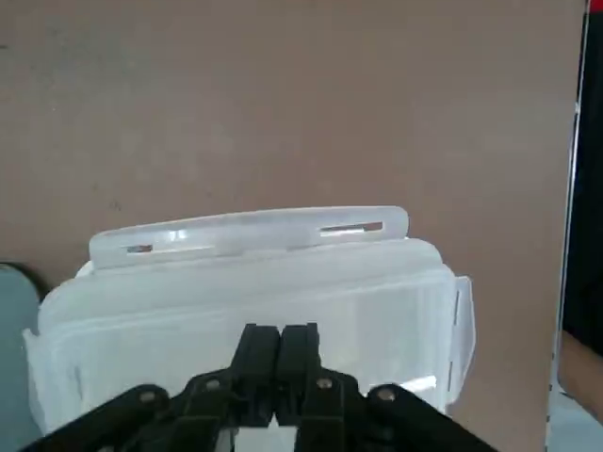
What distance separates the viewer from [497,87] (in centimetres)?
38.2

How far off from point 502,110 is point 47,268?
45.5cm

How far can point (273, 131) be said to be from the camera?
0.323 meters

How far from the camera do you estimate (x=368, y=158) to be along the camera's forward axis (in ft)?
1.147

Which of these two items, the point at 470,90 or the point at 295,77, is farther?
the point at 470,90

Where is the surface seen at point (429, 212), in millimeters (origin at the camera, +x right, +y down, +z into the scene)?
(127, -18, 372)

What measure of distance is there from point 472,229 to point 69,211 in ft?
1.246

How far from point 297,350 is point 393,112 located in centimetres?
29.0

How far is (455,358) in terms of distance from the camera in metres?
0.396

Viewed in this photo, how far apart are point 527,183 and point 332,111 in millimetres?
239

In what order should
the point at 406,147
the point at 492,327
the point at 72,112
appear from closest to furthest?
the point at 72,112
the point at 406,147
the point at 492,327

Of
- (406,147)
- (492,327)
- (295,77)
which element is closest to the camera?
(295,77)

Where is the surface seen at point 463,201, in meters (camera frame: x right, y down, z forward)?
(0.167, -0.029, 0.382)

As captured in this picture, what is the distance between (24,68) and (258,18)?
0.185m

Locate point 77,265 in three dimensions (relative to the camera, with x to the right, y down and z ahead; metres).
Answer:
(-0.182, 0.028, 0.290)

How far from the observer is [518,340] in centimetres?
41.8

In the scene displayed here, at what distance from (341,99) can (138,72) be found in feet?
0.571

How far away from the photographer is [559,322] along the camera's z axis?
1.428 feet

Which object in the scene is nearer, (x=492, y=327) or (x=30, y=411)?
(x=30, y=411)

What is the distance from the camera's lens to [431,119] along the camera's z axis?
36.4 cm

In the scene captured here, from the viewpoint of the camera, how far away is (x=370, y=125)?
0.347m

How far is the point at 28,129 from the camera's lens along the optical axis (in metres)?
0.274

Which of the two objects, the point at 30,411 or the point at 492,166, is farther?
the point at 492,166
